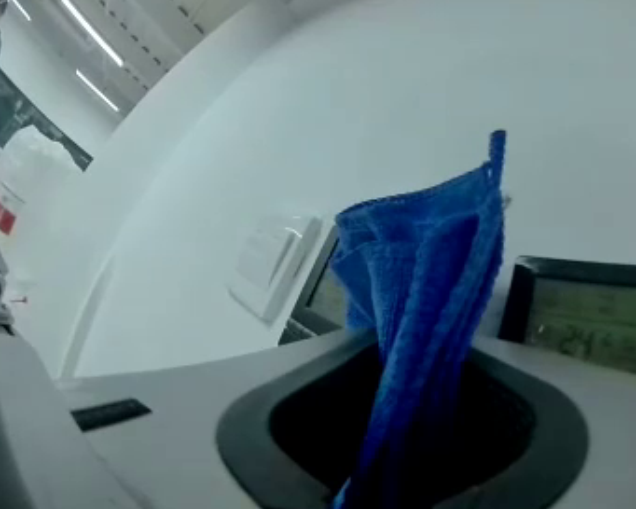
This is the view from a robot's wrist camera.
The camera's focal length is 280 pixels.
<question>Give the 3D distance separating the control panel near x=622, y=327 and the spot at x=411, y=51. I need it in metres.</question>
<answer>0.341 metres.</answer>
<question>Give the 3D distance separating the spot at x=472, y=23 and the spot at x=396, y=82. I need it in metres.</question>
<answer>0.120 metres.</answer>
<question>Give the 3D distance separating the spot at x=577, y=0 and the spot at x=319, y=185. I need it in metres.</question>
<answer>0.320 metres.</answer>
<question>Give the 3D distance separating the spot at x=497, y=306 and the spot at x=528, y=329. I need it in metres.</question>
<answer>0.019 metres.</answer>
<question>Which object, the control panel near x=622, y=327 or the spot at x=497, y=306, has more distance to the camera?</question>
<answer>The spot at x=497, y=306.</answer>
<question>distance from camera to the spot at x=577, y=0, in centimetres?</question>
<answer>11.9 centimetres.</answer>
